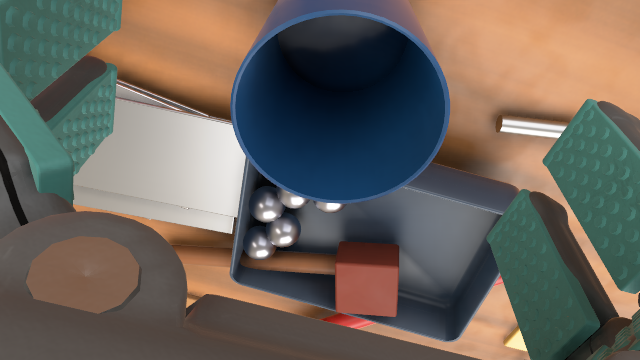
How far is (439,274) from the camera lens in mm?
380

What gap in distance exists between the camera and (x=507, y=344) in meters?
0.454

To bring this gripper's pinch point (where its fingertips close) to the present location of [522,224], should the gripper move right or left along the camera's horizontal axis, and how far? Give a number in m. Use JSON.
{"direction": "right", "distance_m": 0.050}

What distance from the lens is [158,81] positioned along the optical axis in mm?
318

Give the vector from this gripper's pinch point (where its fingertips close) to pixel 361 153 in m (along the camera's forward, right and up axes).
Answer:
(0.126, 0.017, -0.003)

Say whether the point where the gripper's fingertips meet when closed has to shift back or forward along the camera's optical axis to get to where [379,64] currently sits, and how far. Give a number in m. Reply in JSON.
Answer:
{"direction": "forward", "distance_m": 0.166}

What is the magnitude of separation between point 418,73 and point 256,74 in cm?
8.3

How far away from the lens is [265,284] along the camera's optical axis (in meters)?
0.377

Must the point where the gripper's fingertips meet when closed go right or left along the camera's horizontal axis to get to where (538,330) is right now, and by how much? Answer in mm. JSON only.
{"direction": "right", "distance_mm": 47}

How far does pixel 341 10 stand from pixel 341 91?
0.428ft

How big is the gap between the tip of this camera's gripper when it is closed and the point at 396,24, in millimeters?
67

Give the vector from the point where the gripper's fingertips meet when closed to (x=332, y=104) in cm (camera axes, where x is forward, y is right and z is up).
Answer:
(16.6, 0.3, 2.8)

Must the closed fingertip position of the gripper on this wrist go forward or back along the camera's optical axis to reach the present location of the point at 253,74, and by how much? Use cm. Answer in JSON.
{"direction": "forward", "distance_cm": 10.3}

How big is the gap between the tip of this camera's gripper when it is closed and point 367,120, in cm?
15.0

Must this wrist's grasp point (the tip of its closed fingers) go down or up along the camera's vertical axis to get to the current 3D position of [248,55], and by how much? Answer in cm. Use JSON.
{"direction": "up", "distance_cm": 3.0}

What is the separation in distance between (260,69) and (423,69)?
0.265 ft

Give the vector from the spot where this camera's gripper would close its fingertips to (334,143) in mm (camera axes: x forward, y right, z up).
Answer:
(136, 3, 2)

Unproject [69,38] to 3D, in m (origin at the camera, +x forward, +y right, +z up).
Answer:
(0.093, -0.047, 0.027)

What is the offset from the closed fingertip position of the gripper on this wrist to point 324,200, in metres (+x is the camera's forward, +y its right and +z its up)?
(0.100, -0.003, -0.027)

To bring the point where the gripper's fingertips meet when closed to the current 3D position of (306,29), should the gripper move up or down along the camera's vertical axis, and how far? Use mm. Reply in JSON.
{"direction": "up", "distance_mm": 70}
